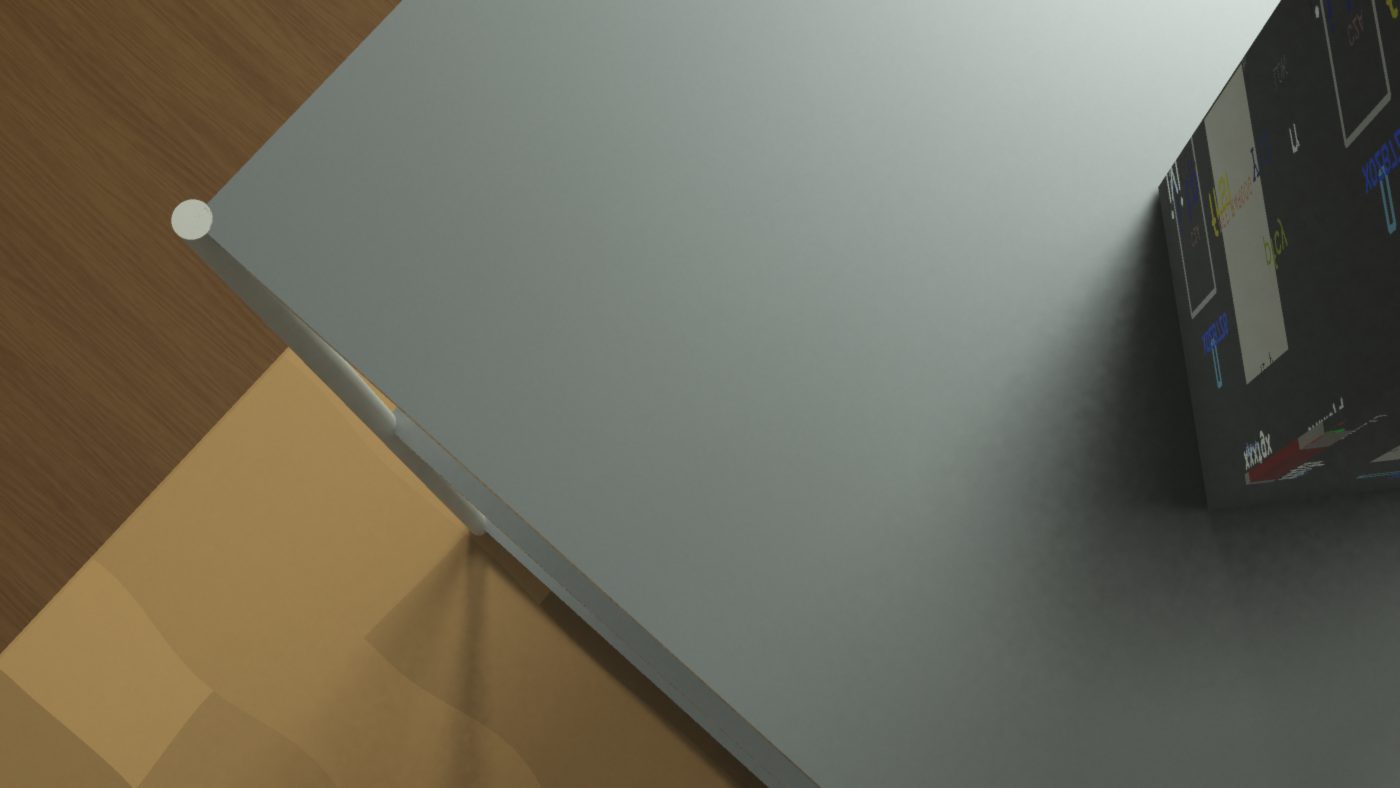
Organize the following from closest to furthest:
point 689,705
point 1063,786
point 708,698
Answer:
point 1063,786, point 708,698, point 689,705

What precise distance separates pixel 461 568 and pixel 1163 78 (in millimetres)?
538

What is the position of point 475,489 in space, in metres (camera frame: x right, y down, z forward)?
(-0.068, 0.029, 0.689)

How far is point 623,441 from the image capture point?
1.464 feet

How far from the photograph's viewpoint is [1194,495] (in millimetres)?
442

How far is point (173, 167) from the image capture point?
1.834 m

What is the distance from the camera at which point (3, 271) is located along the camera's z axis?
182.1 cm

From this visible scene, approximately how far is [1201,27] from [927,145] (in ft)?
0.200

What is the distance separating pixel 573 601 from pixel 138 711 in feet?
0.609

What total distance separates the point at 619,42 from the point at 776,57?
0.032 m

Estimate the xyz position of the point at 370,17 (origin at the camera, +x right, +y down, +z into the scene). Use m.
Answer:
(-0.270, -0.308, 1.853)

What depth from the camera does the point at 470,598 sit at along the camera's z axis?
0.938 m

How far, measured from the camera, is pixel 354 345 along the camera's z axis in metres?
0.451

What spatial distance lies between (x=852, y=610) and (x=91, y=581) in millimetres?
579

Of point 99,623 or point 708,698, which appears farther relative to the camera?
point 99,623

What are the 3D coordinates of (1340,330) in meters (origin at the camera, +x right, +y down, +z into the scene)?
(0.095, -0.009, 0.337)

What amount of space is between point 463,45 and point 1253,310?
0.171 m

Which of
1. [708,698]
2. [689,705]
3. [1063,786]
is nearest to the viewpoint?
[1063,786]

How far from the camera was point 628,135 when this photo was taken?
45.7 centimetres

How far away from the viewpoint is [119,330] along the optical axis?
5.938ft

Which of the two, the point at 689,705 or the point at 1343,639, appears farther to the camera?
the point at 689,705

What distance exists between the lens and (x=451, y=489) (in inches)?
32.52
